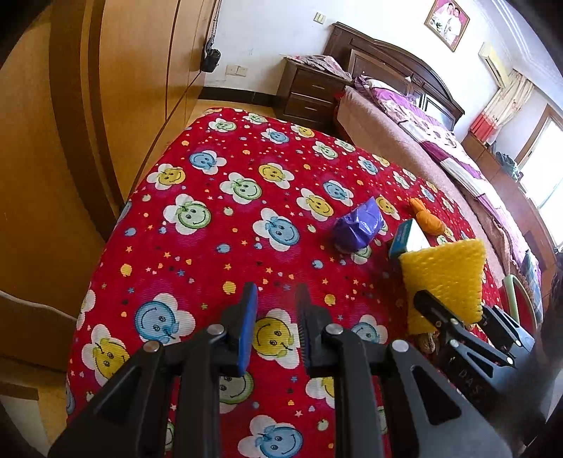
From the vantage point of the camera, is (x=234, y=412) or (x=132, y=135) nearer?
(x=234, y=412)

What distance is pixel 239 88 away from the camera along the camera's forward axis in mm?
1495

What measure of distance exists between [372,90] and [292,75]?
0.591m

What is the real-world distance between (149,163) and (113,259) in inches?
19.81

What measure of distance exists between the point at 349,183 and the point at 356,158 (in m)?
0.076

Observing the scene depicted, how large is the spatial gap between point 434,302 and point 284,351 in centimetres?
12.0

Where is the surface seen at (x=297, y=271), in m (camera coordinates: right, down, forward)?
(0.014, 0.029, 0.160)

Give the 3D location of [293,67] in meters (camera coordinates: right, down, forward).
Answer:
(0.102, -1.180, 1.215)

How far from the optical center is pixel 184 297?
0.123 m

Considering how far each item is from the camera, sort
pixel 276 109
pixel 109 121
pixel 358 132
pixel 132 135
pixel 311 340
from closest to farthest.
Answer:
pixel 311 340 < pixel 109 121 < pixel 132 135 < pixel 358 132 < pixel 276 109

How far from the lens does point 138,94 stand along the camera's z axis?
30.8 cm

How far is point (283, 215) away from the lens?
0.190 metres

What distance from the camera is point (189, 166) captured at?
7.61 inches

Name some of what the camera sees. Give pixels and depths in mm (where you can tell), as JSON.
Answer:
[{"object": "purple wrapper", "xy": [358, 226], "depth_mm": 168}, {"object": "red smiley-flower cloth", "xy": [211, 247], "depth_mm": 151}, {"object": "wooden wardrobe", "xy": [122, 105], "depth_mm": 262}, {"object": "net", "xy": [443, 274]}]

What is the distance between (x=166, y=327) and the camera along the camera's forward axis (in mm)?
109

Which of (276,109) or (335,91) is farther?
(276,109)

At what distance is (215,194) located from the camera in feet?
0.595

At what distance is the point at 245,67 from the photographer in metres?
1.352
